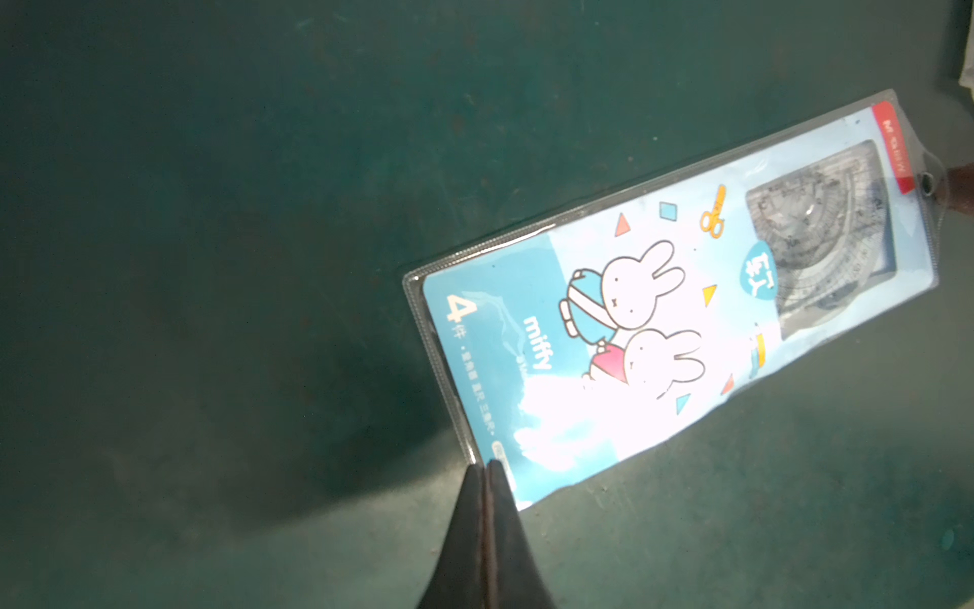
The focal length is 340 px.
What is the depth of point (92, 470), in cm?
9.0
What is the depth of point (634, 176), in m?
0.120
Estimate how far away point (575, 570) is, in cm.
13.2
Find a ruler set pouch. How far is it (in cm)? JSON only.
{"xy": [600, 324], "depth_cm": 11.5}
